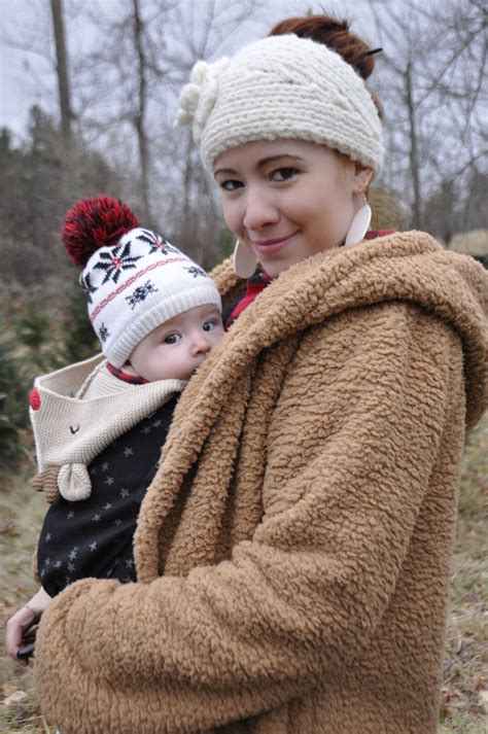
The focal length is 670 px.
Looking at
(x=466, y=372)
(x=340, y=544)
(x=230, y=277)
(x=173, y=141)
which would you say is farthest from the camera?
(x=173, y=141)

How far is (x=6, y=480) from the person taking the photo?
21.4 feet

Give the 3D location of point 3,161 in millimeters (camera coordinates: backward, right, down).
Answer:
(-16281, -5800, -4968)

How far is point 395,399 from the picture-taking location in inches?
48.8

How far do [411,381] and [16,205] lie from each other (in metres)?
16.5

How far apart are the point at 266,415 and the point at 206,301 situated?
0.56 metres

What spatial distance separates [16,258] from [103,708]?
16.1m

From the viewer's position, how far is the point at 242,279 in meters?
2.13

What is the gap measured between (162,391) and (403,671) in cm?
81

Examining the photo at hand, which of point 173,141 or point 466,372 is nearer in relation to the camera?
point 466,372

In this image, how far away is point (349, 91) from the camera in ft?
5.20

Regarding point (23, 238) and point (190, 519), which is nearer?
point (190, 519)

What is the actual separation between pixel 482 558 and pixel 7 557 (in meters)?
3.40

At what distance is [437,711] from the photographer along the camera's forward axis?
58.2 inches

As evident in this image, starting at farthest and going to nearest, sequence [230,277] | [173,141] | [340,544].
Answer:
[173,141], [230,277], [340,544]

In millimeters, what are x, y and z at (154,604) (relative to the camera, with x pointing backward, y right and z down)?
(-1268, -167, 447)

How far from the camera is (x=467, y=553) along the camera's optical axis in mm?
4785

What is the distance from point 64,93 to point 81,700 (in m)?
15.9

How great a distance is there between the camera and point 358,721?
1.36m

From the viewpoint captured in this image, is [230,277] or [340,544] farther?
[230,277]

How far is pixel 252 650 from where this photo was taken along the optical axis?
1199mm

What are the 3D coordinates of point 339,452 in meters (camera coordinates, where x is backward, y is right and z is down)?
(-1.22, 0.17, 0.15)

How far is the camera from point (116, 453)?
1660 mm
